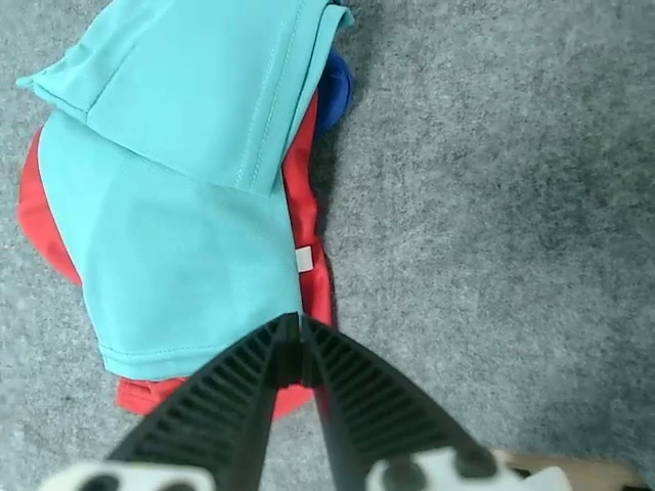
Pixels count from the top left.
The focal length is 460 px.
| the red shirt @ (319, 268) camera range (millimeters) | 260 |
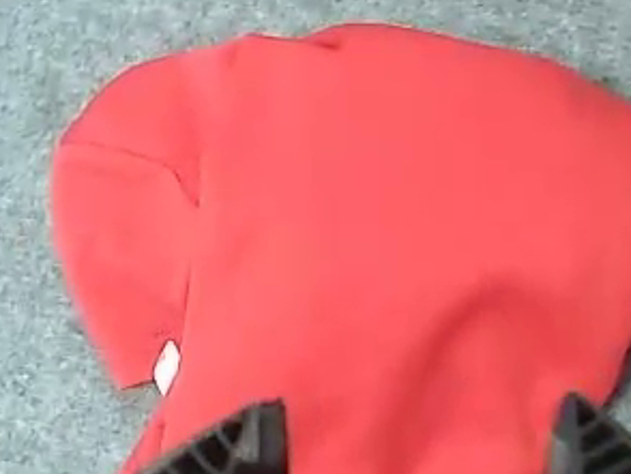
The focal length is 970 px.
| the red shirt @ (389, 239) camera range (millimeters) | 281 |
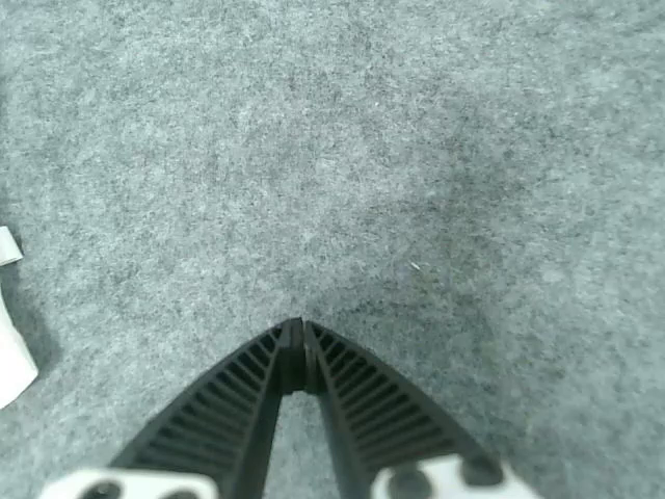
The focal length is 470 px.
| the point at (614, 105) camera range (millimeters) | 176 |
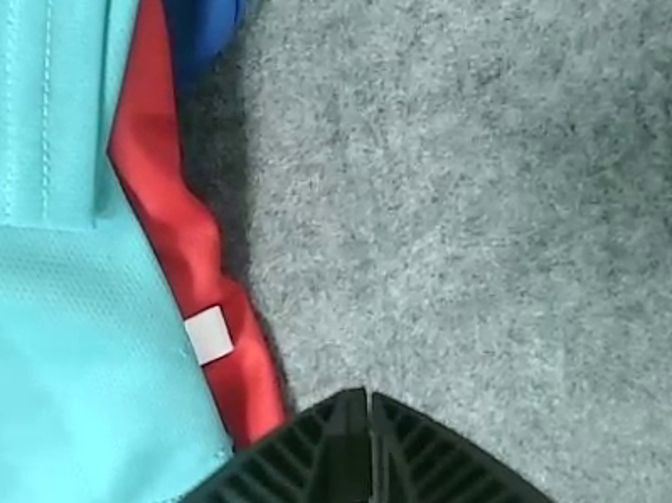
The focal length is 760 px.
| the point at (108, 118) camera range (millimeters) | 171 |
